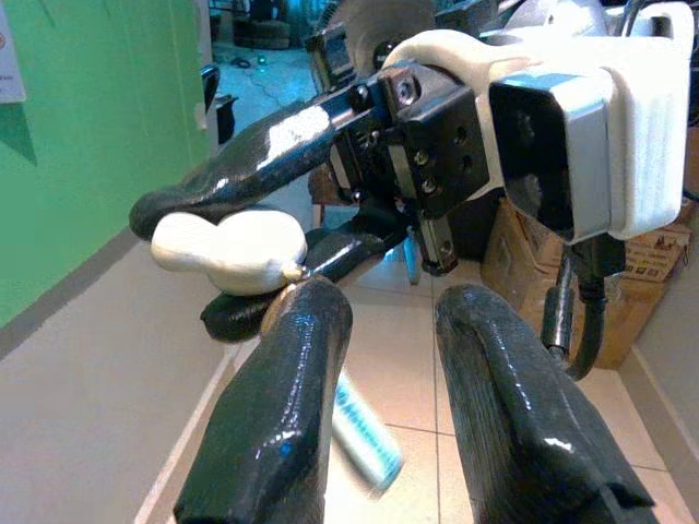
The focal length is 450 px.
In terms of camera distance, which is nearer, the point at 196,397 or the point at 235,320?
the point at 235,320

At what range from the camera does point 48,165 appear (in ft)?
1.426

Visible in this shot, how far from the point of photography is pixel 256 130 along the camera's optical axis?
123mm

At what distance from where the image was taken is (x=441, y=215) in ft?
0.465

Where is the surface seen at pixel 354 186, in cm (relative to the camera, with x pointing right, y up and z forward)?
(0.2, 2.7, 15.6)

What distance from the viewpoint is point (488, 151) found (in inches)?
5.38

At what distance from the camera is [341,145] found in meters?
0.143

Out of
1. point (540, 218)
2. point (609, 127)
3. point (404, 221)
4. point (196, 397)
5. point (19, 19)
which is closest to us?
point (609, 127)

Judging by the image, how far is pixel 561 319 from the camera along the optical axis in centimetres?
18.1

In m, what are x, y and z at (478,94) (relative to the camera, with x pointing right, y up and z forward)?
(0.038, 0.049, 0.128)

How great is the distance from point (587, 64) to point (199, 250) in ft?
0.334

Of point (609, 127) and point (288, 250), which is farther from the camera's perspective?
point (288, 250)

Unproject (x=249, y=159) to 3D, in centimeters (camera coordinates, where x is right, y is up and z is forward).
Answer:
(-2.6, 2.7, 11.6)

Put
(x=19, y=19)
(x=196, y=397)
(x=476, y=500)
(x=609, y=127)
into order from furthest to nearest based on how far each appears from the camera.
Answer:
1. (x=196, y=397)
2. (x=19, y=19)
3. (x=609, y=127)
4. (x=476, y=500)

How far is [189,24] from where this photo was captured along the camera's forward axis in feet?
2.213

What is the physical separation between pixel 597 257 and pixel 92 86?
53.2cm

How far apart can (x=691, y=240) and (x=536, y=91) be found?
1.217m

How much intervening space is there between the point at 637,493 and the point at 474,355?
29 millimetres

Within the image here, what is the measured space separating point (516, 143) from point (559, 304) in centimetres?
9.3

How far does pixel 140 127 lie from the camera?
0.578m

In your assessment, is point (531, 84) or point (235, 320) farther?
point (235, 320)

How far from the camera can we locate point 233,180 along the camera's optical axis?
11.4 centimetres

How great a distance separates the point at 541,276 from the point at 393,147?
3.750 feet
